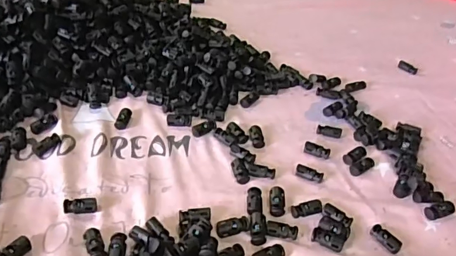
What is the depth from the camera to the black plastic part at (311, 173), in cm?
44.8
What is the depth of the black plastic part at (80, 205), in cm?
38.6
